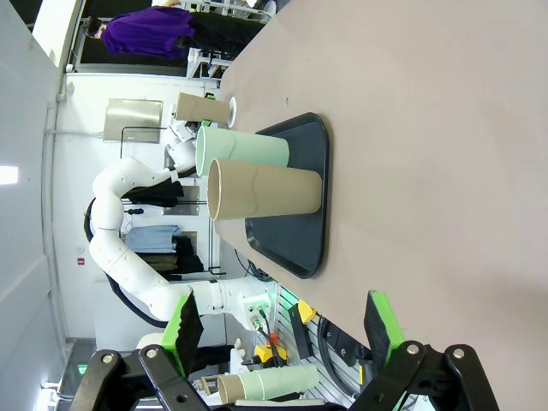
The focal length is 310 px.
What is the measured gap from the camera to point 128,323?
3919mm

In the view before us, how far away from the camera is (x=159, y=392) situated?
79 millimetres

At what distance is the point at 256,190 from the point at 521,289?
0.320 m

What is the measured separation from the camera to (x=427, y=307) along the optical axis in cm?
27.8

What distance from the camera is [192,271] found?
163.71 inches

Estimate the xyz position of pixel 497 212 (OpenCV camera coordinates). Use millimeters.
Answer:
(182, -3, 211)

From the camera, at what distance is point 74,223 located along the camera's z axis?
11.930 feet

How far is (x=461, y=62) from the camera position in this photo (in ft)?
0.751

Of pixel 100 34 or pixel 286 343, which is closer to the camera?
pixel 286 343

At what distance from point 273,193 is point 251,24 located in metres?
2.290

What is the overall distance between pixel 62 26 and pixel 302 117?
4.473 meters

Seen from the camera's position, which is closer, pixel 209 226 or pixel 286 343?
pixel 286 343

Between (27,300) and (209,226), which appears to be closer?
(27,300)

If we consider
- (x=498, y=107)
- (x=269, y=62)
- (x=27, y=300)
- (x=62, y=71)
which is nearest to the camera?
(x=498, y=107)

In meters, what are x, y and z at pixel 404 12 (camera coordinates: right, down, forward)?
(0.148, -0.237, 0.284)

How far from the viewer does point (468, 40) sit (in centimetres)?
21.7

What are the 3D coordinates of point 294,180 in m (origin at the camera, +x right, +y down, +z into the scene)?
(0.025, -0.051, 0.433)

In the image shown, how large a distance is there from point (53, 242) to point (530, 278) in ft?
15.460

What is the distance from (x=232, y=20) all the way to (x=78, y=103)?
9.218ft

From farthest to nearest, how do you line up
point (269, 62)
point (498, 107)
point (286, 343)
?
point (286, 343) → point (269, 62) → point (498, 107)

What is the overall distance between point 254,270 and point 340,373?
0.466 metres

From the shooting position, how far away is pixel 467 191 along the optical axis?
239 millimetres

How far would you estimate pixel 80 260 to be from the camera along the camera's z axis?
370.1cm
